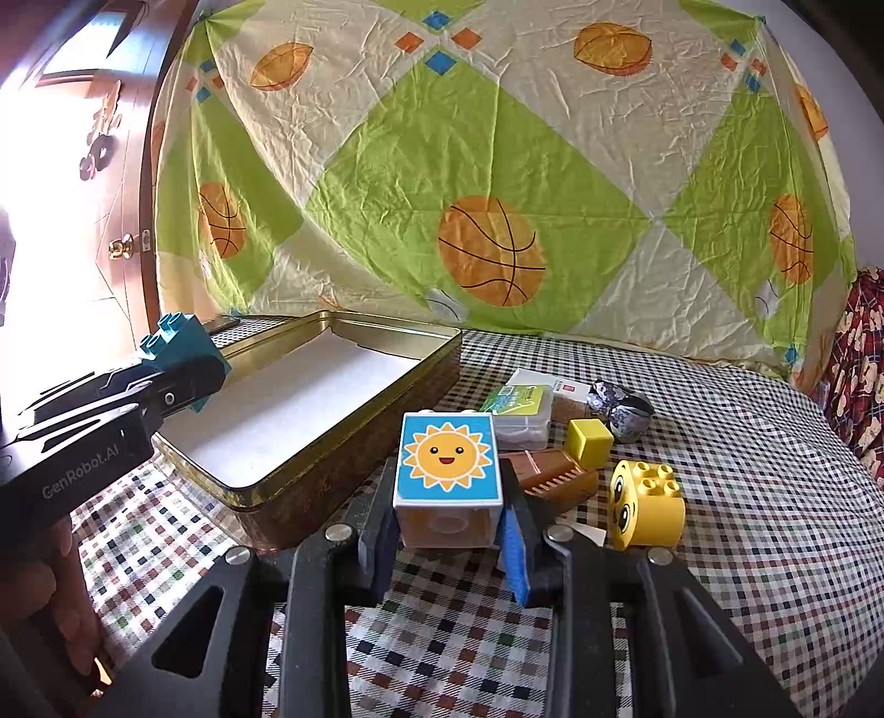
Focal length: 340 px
Prompt: the sun block at column 449, row 495 how wide
Give it in millimeters.
Response: 31 mm

Prompt: Which of these is closer to the viewer: the sun block at column 449, row 495 or the yellow cube at column 590, row 442?
Response: the sun block

